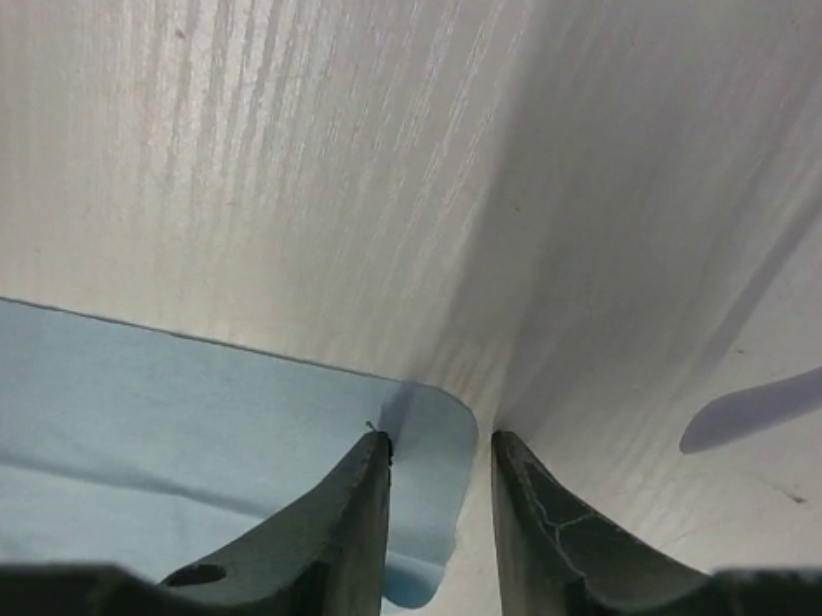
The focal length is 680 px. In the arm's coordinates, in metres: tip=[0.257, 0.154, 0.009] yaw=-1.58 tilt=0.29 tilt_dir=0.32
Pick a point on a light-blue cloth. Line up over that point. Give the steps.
Light-blue cloth: at (87, 439)
Where the gripper would land: (441, 439)
Offset right in the image ≈ -0.086 m
Offset up in the image ≈ -0.008 m
Image right, in the arm's axes = (cos(yaw), sin(yaw)) = (cos(-1.58), sin(-1.58)) = (-0.009, -1.000)
Image up, in the arm's axes = (-sin(yaw), cos(yaw)) = (1.000, -0.009)
Move = offset right × image right + offset up × image up = -0.086 × (-0.009, -1.000) + (-0.008) × (1.000, -0.009) = (-0.007, 0.086) m
Goal = tip + move = (0.257, 0.154) + (-0.007, 0.086) = (0.250, 0.240) m
Length of the move = √((-0.007)² + 0.086²) = 0.086 m
Lined up before the move (within 0.02 m)? 0.086 ≥ 0.02, so no
